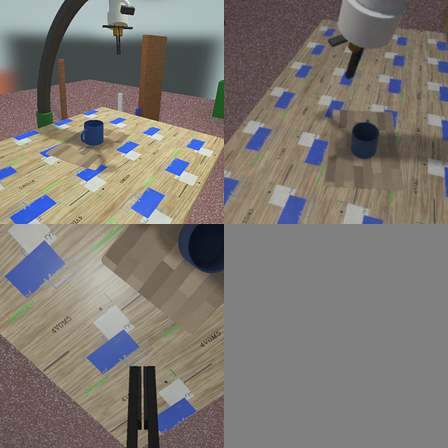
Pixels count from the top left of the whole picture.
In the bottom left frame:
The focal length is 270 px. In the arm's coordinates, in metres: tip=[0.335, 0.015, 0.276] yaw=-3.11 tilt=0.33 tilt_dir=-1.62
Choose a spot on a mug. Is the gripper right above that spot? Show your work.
Mug: at (210, 245)
Where the gripper would land: (136, 270)
Error right in the image ≈ 0.128 m
Error up in the image ≈ 0.041 m
Image right, in the arm's axes = (cos(yaw), sin(yaw)) = (cos(-3.11), sin(-3.11)) = (-1.000, -0.032)
Image up, in the arm's axes = (-sin(yaw), cos(yaw)) = (0.032, -1.000)
Move = error right × image right + error up × image up = 0.128 × (-1.000, -0.032) + 0.041 × (0.032, -1.000) = (-0.127, -0.045) m
New position = tip + move = (0.335, 0.015) + (-0.127, -0.045) = (0.208, -0.030) m
Distance to move = √((-0.127)² + (-0.045)²) = 0.135 m
Lined up (within 0.02 m)? 0.135 ≥ 0.02, so no
